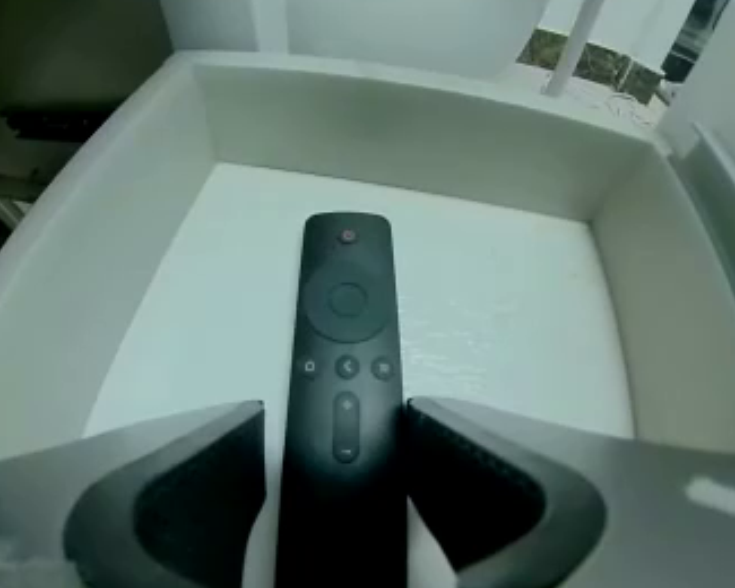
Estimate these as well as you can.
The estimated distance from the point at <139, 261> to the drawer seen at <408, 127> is 12.6 cm.
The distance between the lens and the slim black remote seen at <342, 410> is 12.2 cm.
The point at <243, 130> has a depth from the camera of 14.3 cm.
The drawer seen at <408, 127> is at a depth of 13.2 cm.
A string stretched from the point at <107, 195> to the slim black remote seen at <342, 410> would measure 11.4 cm.
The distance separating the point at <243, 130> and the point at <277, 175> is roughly 2.9 cm.
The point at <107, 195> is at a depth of 9.6 cm.
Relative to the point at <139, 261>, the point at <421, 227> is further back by 3.1 cm.
